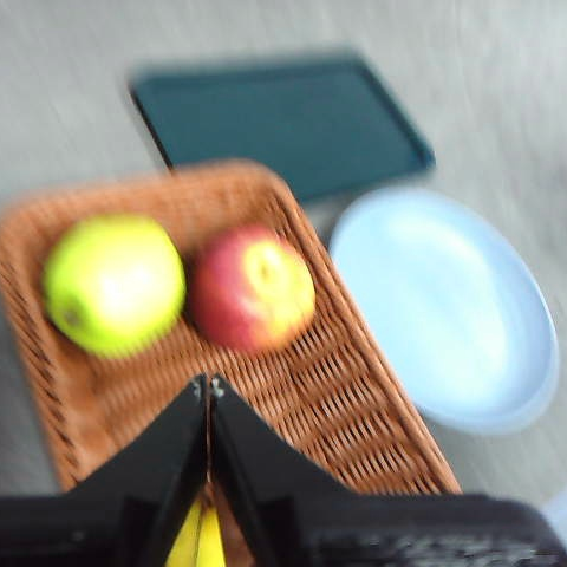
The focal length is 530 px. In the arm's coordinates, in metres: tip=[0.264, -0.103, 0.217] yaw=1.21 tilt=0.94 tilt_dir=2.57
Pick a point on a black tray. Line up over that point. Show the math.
Black tray: pixel (288, 124)
Where the gripper would land: (106, 531)
Error right in the image ≈ 0.129 m
Error up in the image ≈ 0.336 m
Image right, in the arm's axes = (cos(yaw), sin(yaw)) = (cos(1.21), sin(1.21)) = (0.353, 0.936)
Image up, in the arm's axes = (-sin(yaw), cos(yaw)) = (-0.936, 0.353)
Move = error right · image right + error up · image up = 0.129 · (0.353, 0.936) + 0.336 · (-0.936, 0.353) = (-0.269, 0.239) m
Goal = tip + move = (0.264, -0.103) + (-0.269, 0.239) = (-0.005, 0.136) m
Length of the move = √((-0.269)² + 0.239²) = 0.360 m
Lined up before moving (within 0.02 m)? 0.360 ≥ 0.02, so no
